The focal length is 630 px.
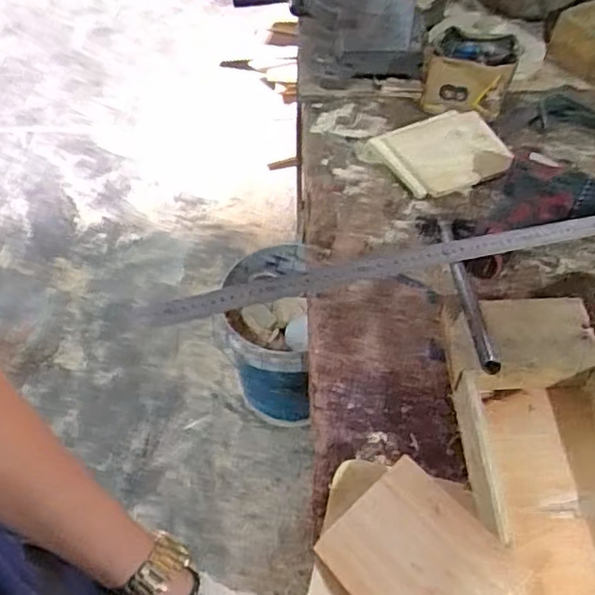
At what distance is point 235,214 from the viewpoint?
5.825ft

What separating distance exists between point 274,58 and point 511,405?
1723 millimetres

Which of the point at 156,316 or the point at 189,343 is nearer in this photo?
the point at 156,316

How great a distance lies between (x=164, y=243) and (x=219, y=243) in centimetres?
15.6

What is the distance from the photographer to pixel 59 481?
35.6 centimetres

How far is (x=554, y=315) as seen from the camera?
0.596 metres

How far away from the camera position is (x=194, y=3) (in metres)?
2.341

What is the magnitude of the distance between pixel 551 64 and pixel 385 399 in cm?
59.4

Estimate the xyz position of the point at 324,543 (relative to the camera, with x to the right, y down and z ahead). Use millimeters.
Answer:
(22, 197, 504)

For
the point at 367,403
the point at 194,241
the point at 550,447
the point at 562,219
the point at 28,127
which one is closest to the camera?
the point at 550,447

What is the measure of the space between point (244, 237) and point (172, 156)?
1.296ft

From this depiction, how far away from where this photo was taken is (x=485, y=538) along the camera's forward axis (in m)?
0.467

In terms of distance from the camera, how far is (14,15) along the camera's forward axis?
8.088 ft

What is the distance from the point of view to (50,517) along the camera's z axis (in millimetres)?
350

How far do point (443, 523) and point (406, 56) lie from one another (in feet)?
2.129

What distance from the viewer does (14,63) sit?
2233mm

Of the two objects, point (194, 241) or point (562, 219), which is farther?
point (194, 241)

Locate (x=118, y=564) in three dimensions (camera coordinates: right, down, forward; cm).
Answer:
(-10.1, 15.1, 35.7)

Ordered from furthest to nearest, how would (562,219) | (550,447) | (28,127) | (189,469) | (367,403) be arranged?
(28,127), (189,469), (562,219), (367,403), (550,447)

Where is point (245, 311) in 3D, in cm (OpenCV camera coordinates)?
(-10.8, 2.9, 131.7)

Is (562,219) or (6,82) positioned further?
(6,82)

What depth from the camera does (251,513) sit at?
4.236 ft

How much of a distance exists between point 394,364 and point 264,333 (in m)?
0.683
